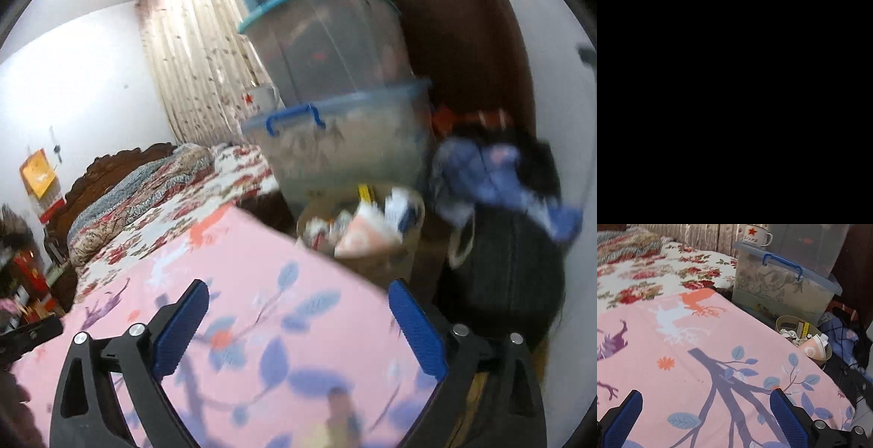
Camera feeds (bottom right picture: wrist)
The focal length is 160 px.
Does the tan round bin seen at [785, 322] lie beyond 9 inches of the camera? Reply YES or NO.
YES
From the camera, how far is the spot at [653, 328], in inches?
13.1 inches
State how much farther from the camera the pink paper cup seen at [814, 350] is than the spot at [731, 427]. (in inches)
8.8 inches
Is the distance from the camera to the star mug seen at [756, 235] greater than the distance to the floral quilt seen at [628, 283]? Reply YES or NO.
NO
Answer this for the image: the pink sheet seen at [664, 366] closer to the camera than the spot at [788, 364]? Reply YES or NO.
YES
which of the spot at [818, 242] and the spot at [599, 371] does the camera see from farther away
The spot at [818, 242]
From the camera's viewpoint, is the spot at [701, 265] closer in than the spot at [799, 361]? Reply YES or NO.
NO
